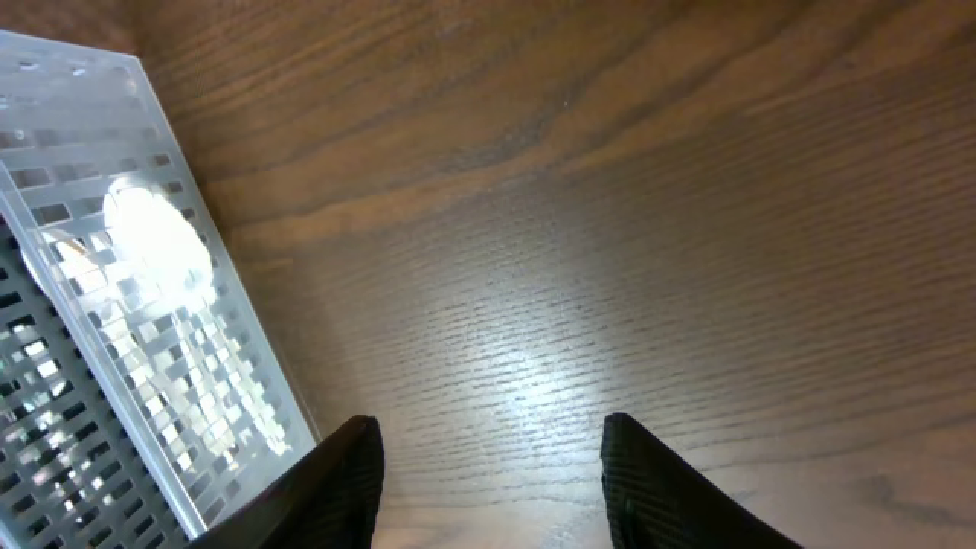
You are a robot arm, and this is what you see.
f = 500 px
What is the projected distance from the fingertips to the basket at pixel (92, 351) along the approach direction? 9 cm.
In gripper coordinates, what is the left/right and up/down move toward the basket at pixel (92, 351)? Left: 15 cm, then down: 4 cm.
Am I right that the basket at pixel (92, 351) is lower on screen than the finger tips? No.
